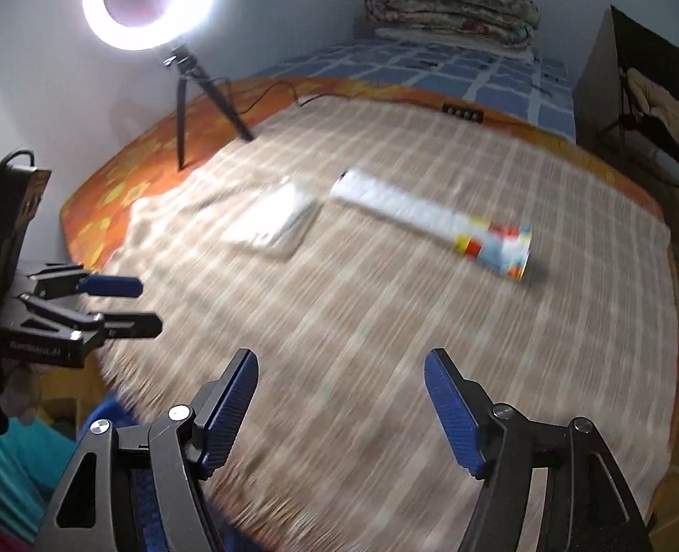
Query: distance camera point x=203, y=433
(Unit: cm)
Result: 6.6 centimeters
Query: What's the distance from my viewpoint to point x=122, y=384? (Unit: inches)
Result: 8.0 inches
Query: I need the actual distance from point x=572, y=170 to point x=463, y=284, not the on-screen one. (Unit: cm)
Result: 26.4 centimeters
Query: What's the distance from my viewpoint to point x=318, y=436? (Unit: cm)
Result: 17.1 centimeters
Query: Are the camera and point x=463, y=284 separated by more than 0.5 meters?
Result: No
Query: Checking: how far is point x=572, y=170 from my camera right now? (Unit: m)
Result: 0.284 meters
